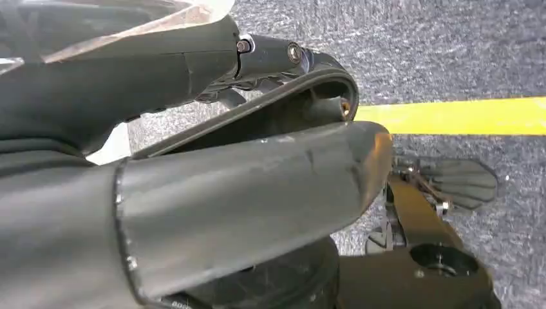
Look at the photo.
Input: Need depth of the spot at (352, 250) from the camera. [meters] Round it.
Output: Roughly 0.77 meters.
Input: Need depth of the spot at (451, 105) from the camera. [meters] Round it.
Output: Roughly 0.57 meters.
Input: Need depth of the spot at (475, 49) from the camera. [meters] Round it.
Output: Roughly 0.53 meters.
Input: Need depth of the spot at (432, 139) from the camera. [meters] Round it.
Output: Roughly 0.60 meters.
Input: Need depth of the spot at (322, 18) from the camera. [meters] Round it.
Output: Roughly 0.69 meters.
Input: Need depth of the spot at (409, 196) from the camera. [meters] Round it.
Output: Roughly 0.41 meters.
